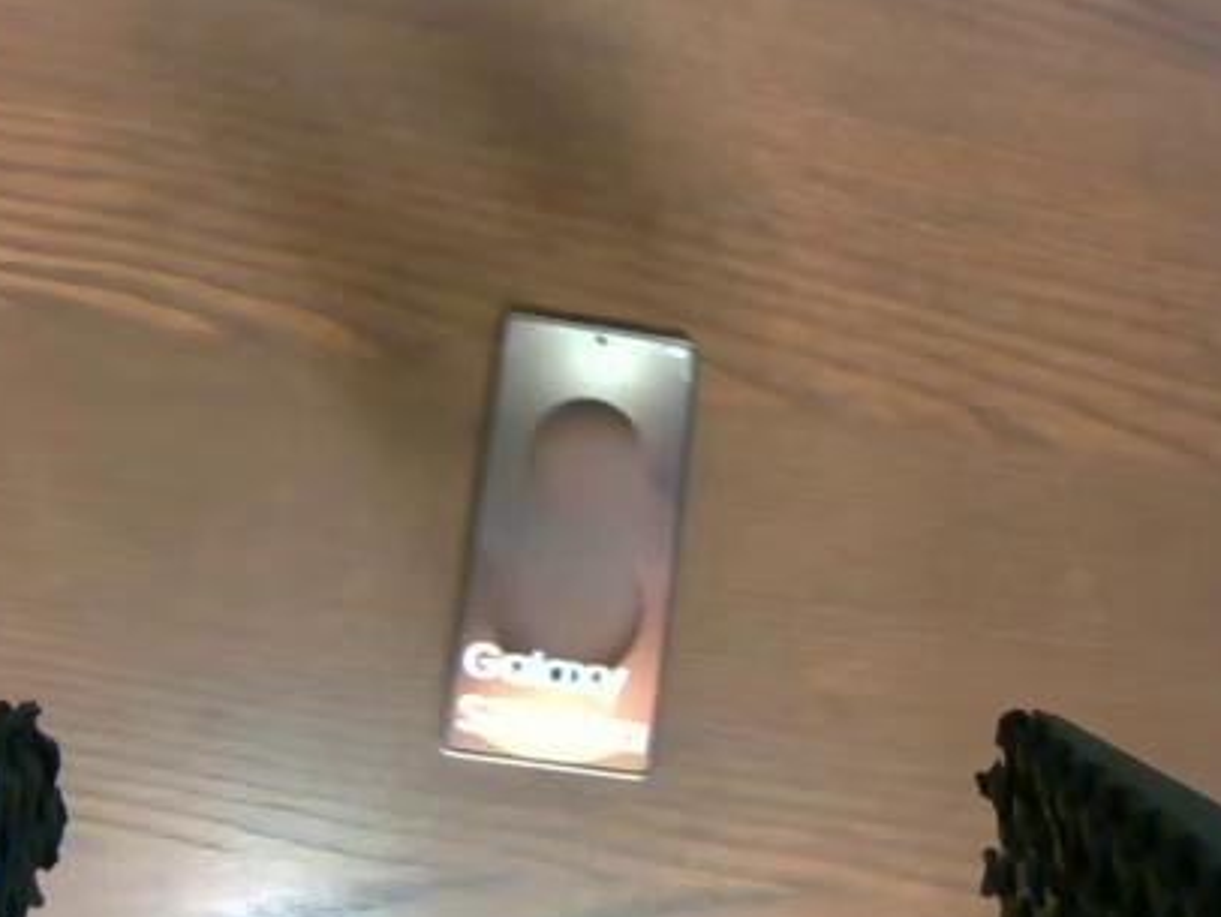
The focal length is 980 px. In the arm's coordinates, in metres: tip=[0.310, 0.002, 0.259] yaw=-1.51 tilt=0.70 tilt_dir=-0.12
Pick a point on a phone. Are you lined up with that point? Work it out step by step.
Phone: at (590, 416)
Going straight down, the gripper lands at: (427, 677)
Error right in the image ≈ 0.059 m
Error up in the image ≈ 0.098 m
Image right, in the arm's axes = (cos(yaw), sin(yaw)) = (cos(-1.51), sin(-1.51)) = (0.061, -0.998)
Image up, in the arm's axes = (-sin(yaw), cos(yaw)) = (0.998, 0.061)
Move = error right * image right + error up * image up = 0.059 * (0.061, -0.998) + 0.098 * (0.998, 0.061) = (0.101, -0.053) m
Goal = tip + move = (0.310, 0.002) + (0.101, -0.053) = (0.411, -0.051) m
Distance to move = sqrt(0.101^2 + (-0.053)^2) = 0.114 m
Lined up (within 0.02 m)? 0.114 >= 0.02, so no
